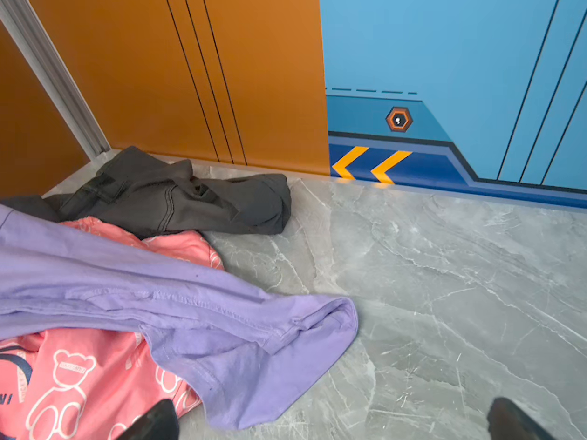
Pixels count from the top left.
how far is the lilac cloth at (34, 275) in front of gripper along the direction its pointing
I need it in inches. approx. 8.5 in
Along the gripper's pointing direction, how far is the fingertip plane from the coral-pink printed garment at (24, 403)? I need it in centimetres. approx. 11.0 cm
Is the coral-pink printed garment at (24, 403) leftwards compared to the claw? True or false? true
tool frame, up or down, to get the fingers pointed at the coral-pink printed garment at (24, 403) down
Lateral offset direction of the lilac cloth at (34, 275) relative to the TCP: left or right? left
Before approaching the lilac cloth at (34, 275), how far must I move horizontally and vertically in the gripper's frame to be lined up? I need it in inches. left 12.1 in; down 3.7 in
